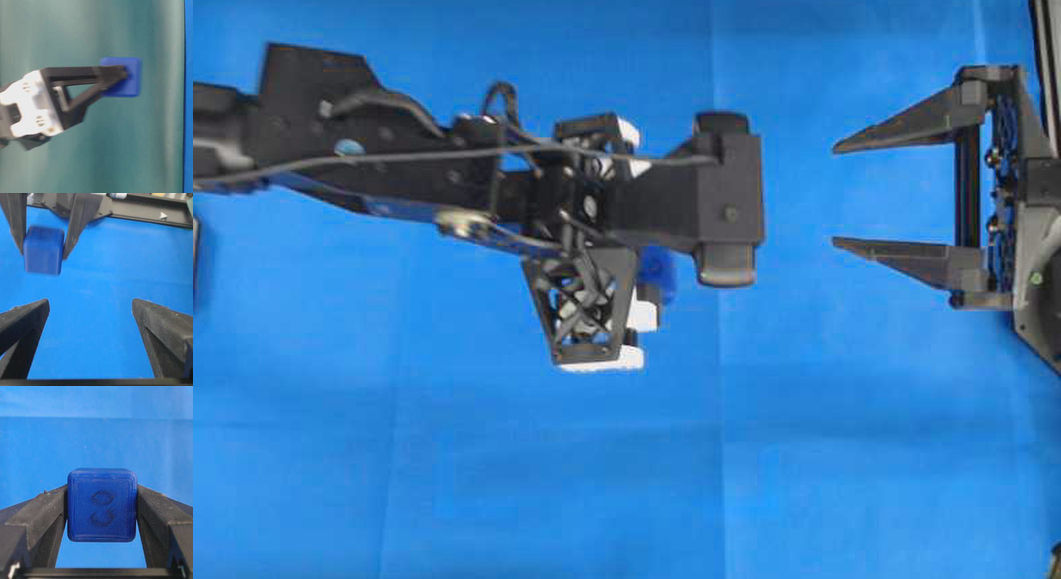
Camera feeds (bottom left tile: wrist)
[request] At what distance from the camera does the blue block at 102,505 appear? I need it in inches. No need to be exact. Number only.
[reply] 5
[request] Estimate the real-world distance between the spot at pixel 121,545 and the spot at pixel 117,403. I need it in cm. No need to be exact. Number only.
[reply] 19
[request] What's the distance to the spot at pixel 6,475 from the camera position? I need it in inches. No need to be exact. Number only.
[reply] 14
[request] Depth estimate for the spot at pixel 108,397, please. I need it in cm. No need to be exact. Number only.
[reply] 33
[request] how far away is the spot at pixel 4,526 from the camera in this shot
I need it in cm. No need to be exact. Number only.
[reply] 9
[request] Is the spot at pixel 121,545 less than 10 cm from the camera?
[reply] No.
